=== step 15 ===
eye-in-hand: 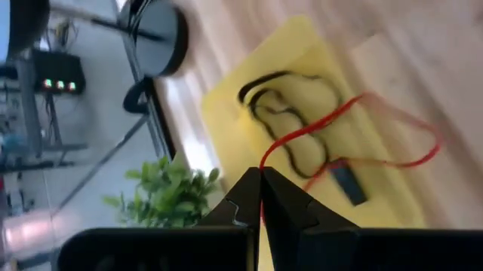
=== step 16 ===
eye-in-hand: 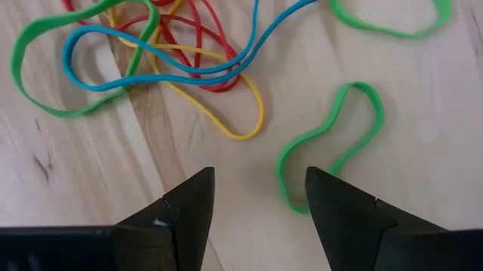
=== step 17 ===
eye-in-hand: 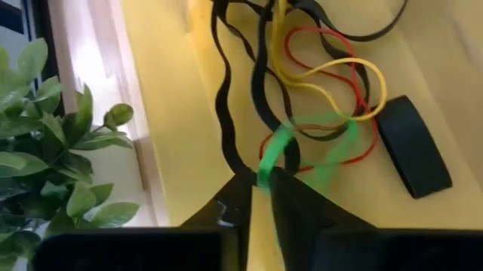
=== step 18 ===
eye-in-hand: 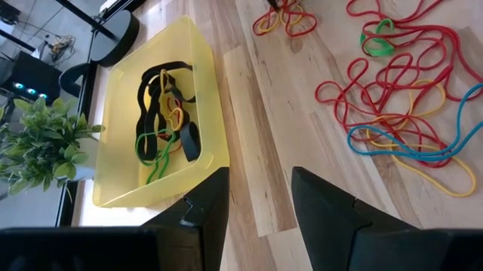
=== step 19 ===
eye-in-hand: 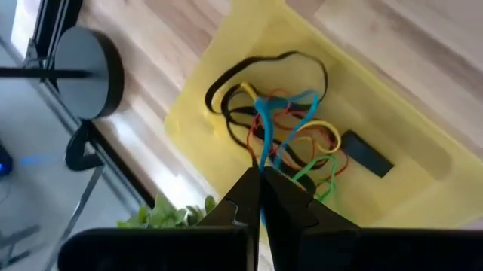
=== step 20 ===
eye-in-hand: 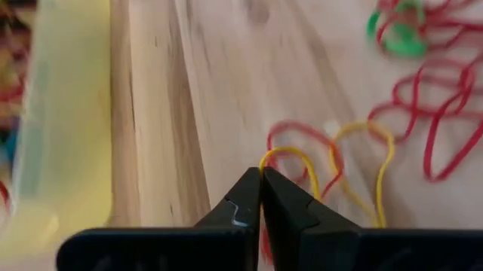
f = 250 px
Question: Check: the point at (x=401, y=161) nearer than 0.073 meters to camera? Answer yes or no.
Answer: no

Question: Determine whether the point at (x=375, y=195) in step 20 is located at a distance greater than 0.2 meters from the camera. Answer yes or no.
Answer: no

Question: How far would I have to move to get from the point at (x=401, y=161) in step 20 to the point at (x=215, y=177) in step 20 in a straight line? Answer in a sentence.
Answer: Measured point to point, the point at (x=401, y=161) in step 20 and the point at (x=215, y=177) in step 20 are 0.10 meters apart.

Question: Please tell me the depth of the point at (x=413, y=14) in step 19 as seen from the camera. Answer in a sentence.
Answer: The range from the camera to the point at (x=413, y=14) in step 19 is 0.21 meters.

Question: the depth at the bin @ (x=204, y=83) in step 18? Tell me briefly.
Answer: The depth of the bin @ (x=204, y=83) in step 18 is 0.32 meters.

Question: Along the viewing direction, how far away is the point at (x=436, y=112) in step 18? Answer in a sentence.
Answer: The picture puts the point at (x=436, y=112) in step 18 at a depth of 0.21 meters.

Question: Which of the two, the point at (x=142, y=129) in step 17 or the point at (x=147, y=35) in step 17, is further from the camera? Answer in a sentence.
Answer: Of the point at (x=142, y=129) in step 17 and the point at (x=147, y=35) in step 17, the one farther from the camera is the point at (x=142, y=129) in step 17.

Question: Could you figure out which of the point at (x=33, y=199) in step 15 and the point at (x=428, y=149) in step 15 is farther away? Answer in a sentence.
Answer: Seen from the camera, of the point at (x=33, y=199) in step 15 and the point at (x=428, y=149) in step 15 the further one is the point at (x=33, y=199) in step 15.

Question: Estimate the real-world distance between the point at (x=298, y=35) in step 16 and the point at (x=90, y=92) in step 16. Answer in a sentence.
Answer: In the real scene, the point at (x=298, y=35) in step 16 and the point at (x=90, y=92) in step 16 are separated by 0.10 meters, point to point.

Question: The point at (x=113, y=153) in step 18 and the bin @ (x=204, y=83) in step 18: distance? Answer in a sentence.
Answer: Measured point to point, the point at (x=113, y=153) in step 18 and the bin @ (x=204, y=83) in step 18 are 0.18 meters apart.

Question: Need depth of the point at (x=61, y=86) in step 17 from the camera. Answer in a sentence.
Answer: Seen from the camera, the point at (x=61, y=86) in step 17 lies at a depth of 0.14 meters.

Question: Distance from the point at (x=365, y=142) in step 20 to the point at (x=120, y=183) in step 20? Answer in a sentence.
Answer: The distance from the point at (x=120, y=183) in step 20 to the point at (x=365, y=142) in step 20 is 0.15 meters.

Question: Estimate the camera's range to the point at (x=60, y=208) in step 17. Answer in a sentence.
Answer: Seen from the camera, the point at (x=60, y=208) in step 17 lies at a depth of 0.14 meters.

